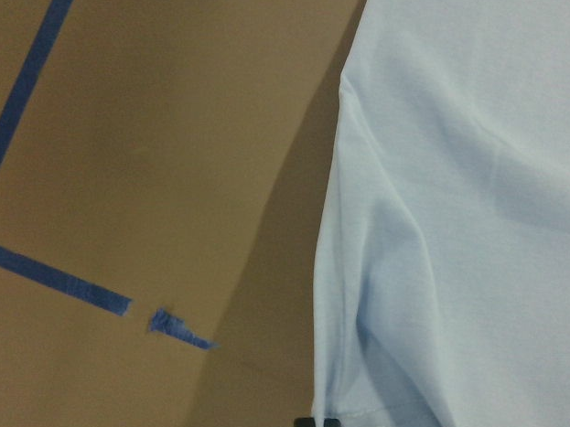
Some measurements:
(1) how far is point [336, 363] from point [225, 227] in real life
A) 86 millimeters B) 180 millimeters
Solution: A) 86 millimeters
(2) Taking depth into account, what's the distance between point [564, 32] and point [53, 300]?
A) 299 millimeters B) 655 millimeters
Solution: A) 299 millimeters
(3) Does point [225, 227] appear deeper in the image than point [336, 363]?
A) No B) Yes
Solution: B) Yes
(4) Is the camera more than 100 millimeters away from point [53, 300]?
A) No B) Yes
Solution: B) Yes
